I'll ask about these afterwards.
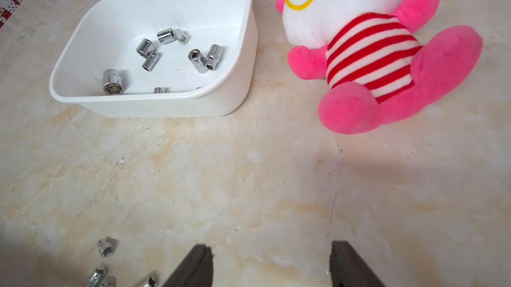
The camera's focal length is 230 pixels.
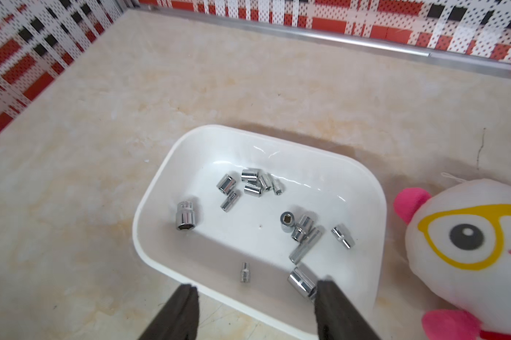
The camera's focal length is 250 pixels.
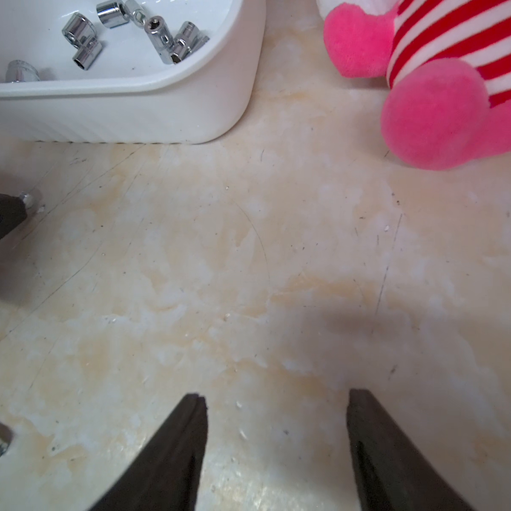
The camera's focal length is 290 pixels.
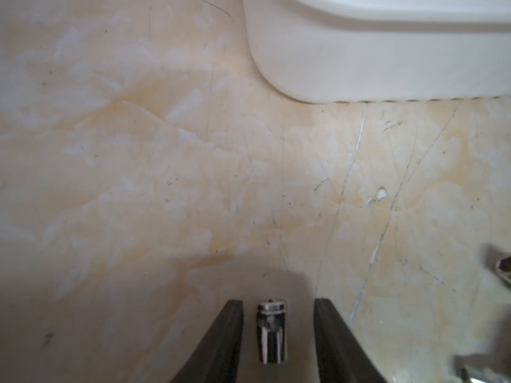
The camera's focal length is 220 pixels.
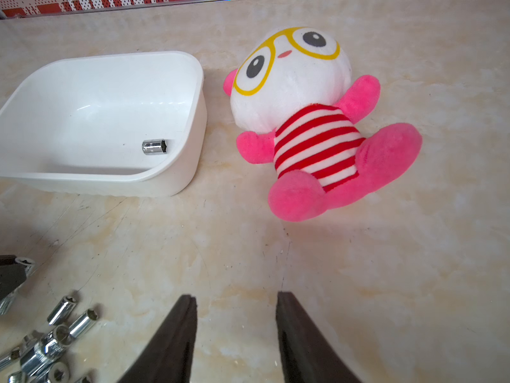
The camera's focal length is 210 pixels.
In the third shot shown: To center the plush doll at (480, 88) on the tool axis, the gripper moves 3.2 in right and 3.6 in up.
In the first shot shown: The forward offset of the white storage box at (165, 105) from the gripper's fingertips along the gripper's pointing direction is 6.5 in.
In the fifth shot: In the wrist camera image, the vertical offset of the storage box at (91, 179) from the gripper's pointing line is 0.3 in up.
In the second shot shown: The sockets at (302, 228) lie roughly 7.9 in from the fingertips.
